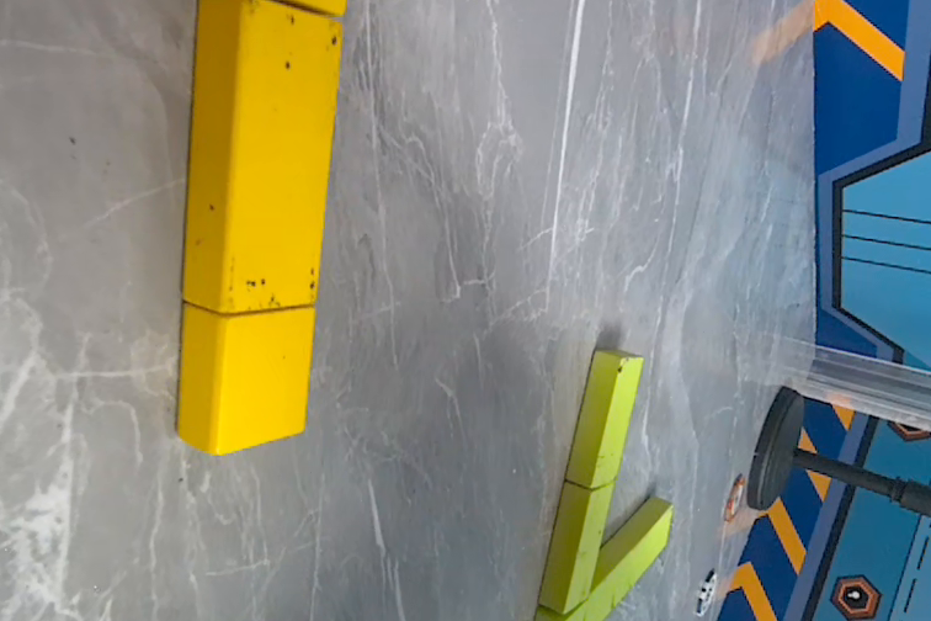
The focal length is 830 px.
the small yellow block seen at (245, 353)_width:
3 cm
range to the small yellow block seen at (245, 353):
18 cm
